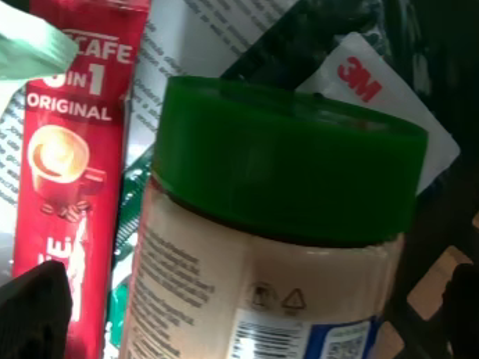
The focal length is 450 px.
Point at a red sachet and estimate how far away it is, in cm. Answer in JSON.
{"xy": [95, 9], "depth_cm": 12.3}
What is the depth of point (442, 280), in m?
0.156
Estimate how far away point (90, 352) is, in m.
0.145
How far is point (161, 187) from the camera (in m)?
0.099
